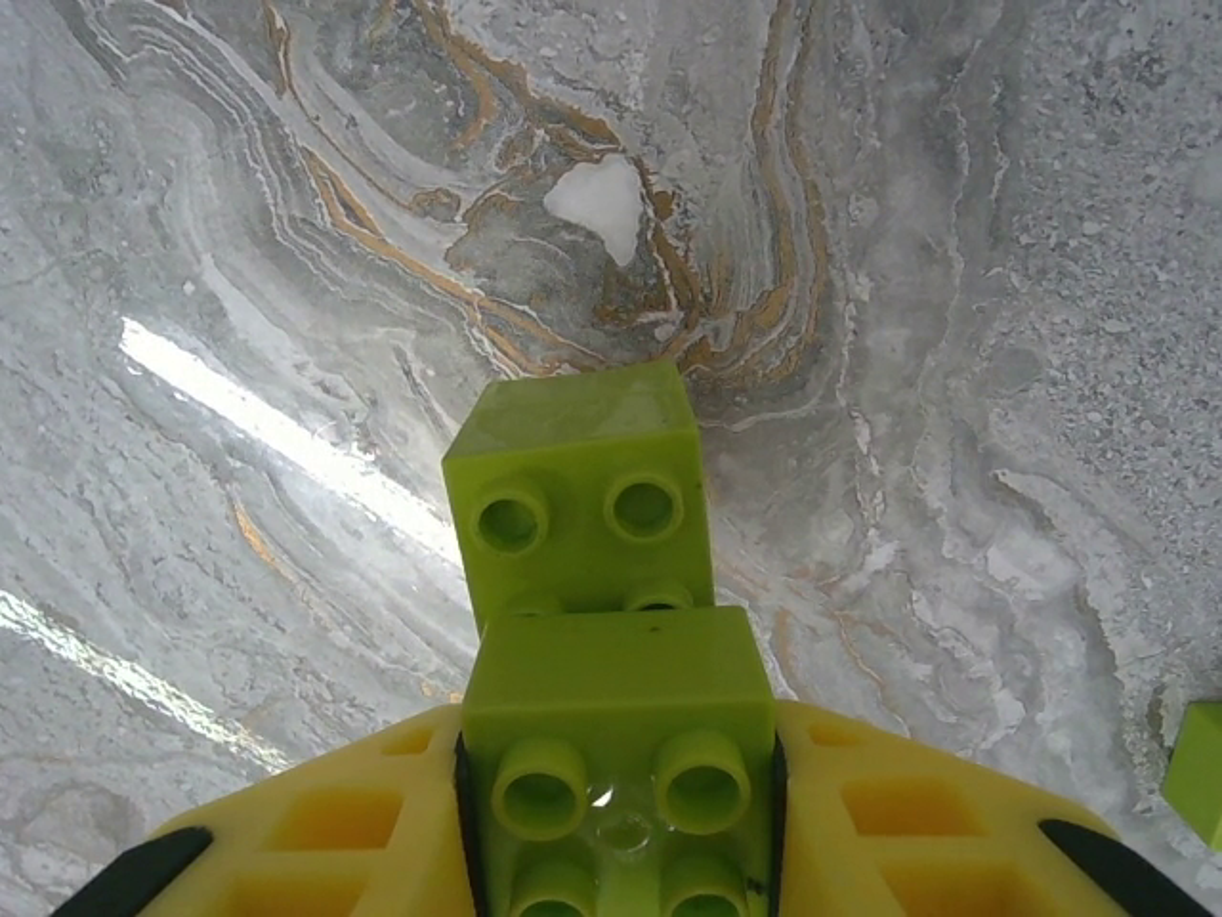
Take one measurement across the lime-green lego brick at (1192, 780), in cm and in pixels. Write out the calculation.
True span ≈ 3.3 cm
Edge pixels: (1192, 703), (1192, 828)
Apparent span = 828 - 703 = 125 px
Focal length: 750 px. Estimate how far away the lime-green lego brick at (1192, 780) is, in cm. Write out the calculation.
Distance = focal length · true span / apparent span = 750 · 3.3 / 125 = 19.8 cm
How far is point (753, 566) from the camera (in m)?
0.181
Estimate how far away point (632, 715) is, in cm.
7.5
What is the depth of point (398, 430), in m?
0.169
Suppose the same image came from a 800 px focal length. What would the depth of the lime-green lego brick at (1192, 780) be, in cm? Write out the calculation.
Distance = focal length · true span / apparent span = 800 · 3.3 / 125 = 21.1 cm
